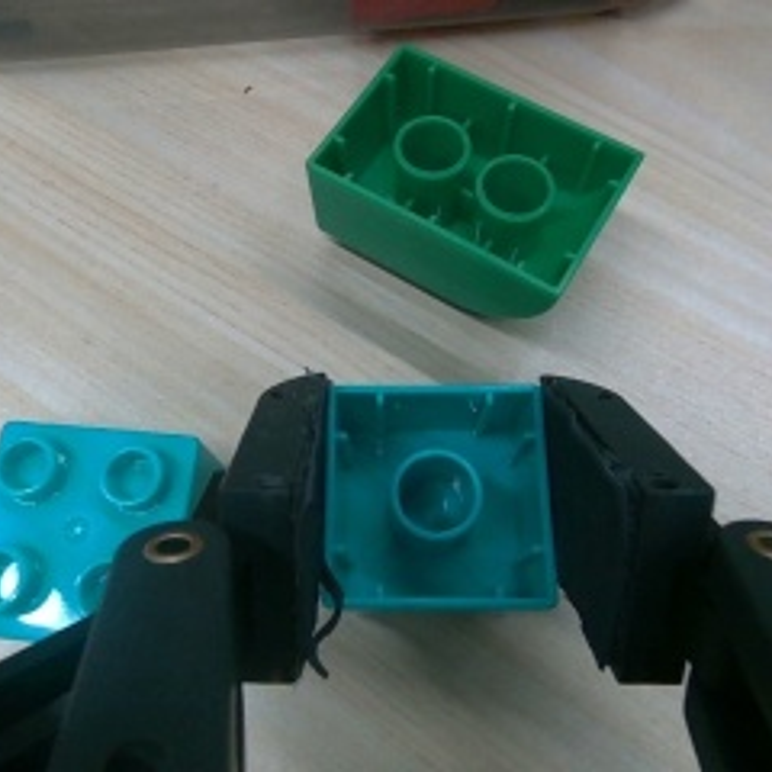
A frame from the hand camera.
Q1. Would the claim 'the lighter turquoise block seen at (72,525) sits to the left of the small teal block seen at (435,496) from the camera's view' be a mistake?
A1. No.

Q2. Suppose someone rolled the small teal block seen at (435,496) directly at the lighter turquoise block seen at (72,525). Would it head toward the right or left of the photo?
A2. Left.

